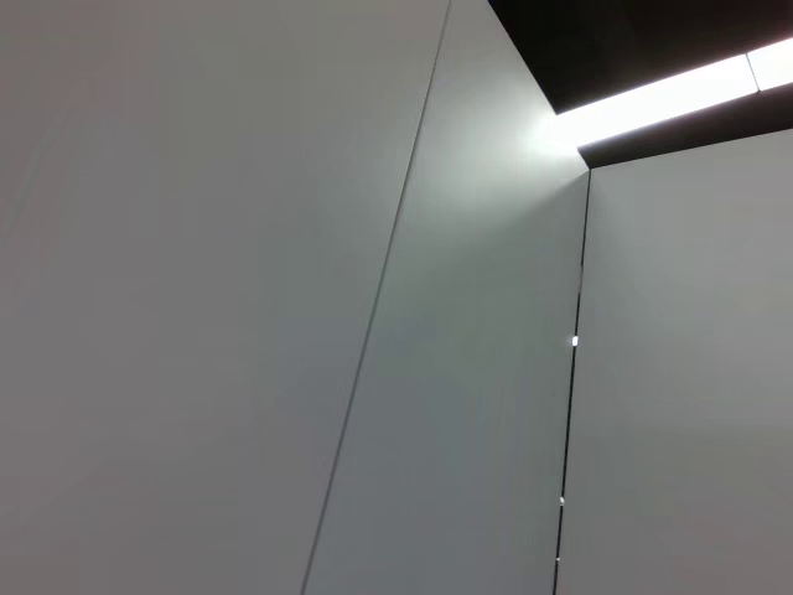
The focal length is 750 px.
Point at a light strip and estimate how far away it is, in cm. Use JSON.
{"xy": [669, 94], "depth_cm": 268.9}
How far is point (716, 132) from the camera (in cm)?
284.5
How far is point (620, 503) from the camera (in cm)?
84.3
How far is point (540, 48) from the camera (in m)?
2.744
